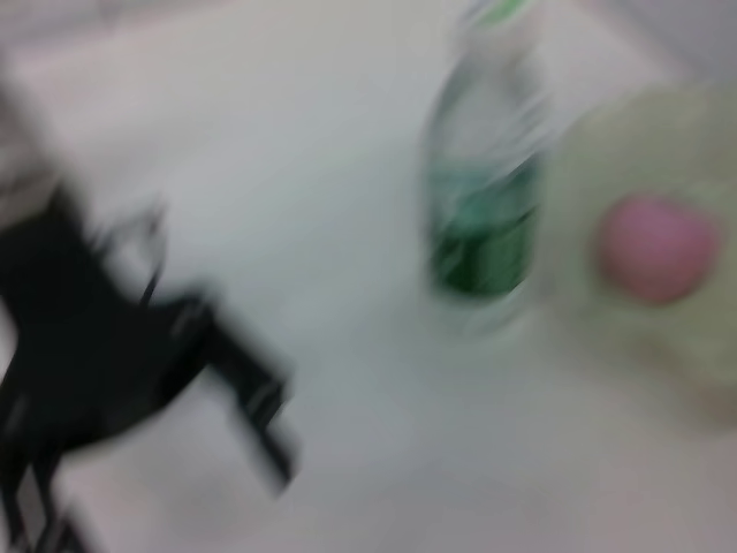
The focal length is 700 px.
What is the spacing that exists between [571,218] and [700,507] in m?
0.17

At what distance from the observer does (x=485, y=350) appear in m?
0.40

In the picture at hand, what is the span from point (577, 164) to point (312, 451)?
0.23 metres

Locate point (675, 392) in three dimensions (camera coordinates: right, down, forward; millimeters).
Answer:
(158, 60, 371)

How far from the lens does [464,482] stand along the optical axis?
35.1 centimetres

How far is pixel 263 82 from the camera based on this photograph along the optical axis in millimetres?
604

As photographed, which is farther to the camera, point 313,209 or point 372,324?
point 313,209

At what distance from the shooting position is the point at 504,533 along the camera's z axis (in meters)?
0.33

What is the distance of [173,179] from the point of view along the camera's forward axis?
1.746ft

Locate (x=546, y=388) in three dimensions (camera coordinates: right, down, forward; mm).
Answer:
(93, 60, 380)

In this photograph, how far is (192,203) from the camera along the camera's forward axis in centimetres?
51.2

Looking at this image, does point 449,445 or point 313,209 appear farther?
point 313,209

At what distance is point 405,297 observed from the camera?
1.422ft

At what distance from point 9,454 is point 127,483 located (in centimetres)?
13.1

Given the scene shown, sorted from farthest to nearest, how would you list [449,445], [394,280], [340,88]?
[340,88] > [394,280] > [449,445]

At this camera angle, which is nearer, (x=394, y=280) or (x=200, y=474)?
(x=200, y=474)

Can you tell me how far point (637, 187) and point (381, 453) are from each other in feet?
0.77

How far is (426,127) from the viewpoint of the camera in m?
0.54

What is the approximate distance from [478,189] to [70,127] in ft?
1.33

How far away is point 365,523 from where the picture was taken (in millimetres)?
343

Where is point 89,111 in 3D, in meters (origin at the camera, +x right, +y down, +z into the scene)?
(-0.245, -0.143, 0.602)

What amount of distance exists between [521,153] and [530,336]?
0.402 ft

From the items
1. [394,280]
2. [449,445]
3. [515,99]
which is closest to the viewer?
[515,99]
